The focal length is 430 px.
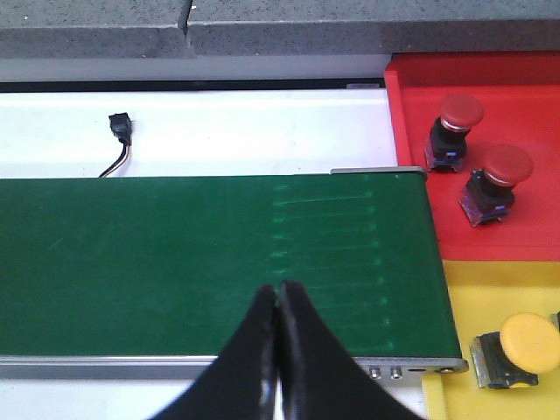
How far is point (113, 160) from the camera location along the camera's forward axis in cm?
46.8

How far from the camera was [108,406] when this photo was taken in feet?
1.109

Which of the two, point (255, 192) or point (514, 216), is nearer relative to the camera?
point (255, 192)

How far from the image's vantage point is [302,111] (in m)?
0.496

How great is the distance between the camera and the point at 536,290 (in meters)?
0.364

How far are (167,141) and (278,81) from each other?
15.4 centimetres

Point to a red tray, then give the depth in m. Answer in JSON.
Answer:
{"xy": [525, 237], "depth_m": 0.390}

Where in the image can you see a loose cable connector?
(119, 131)

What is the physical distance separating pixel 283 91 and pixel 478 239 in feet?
0.885

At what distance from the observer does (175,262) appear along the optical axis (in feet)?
1.064

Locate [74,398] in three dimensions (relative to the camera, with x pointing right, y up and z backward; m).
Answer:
(-0.159, -0.156, -0.343)

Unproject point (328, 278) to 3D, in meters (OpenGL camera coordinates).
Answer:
(0.037, -0.057, -0.312)

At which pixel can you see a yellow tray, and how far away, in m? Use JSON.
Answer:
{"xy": [464, 306], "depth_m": 0.361}

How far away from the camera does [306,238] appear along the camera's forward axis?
1.082ft

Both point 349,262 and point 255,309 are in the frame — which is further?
point 349,262

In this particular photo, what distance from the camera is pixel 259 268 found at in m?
0.319

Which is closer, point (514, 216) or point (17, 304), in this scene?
point (17, 304)

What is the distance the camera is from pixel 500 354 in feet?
0.981

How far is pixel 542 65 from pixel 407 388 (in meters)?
0.369

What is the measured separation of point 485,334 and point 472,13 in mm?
301
